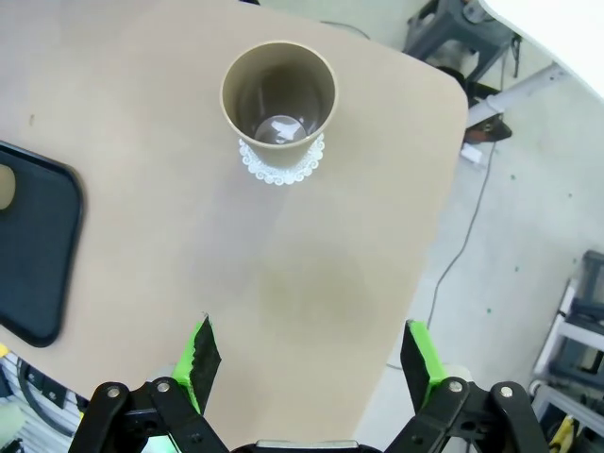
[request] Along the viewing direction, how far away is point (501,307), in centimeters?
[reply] Approximately 131.0 cm.
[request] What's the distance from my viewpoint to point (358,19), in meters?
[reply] About 1.271 m from the camera.
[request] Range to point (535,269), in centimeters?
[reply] Looks like 131.4 cm.
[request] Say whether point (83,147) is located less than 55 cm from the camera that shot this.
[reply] Yes
